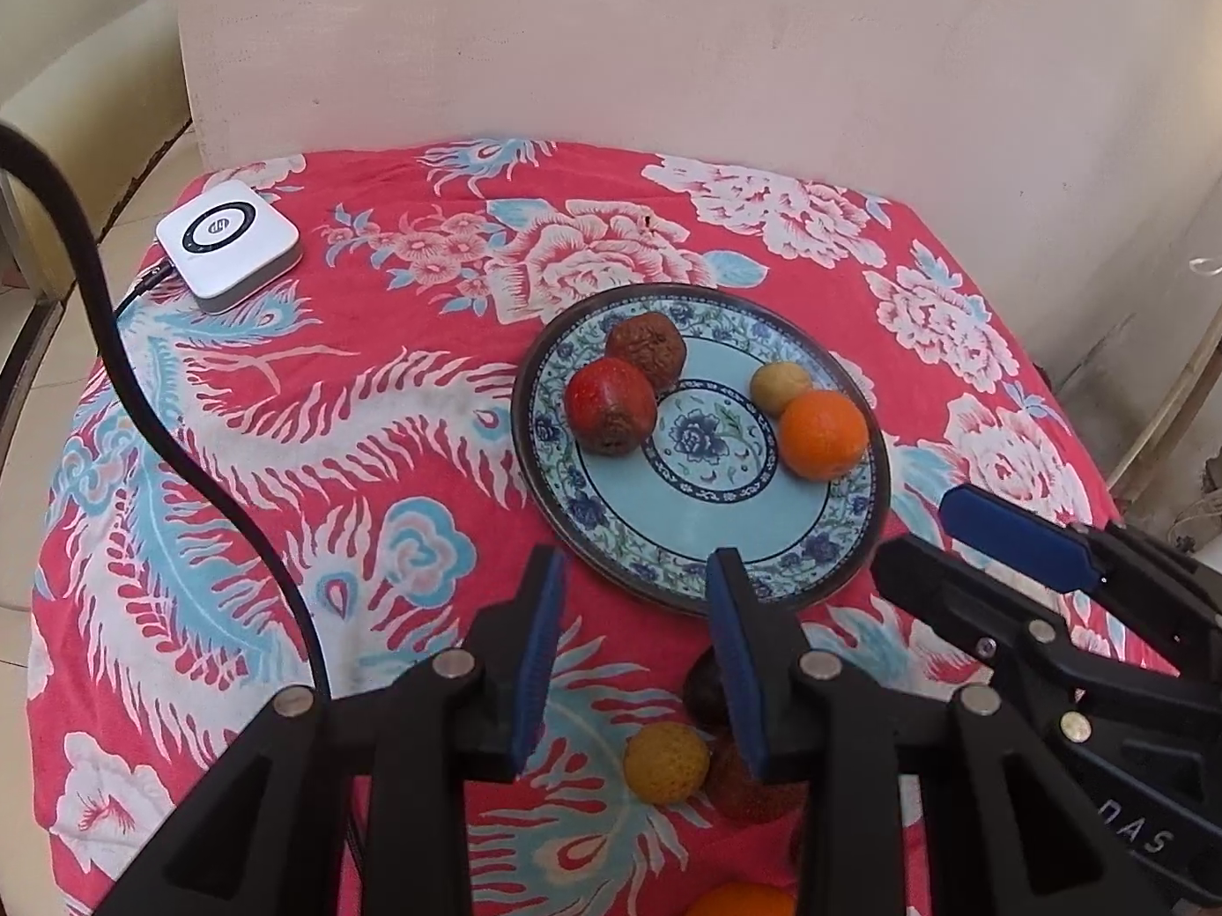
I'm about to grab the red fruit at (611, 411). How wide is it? Approximately 2.9 cm.
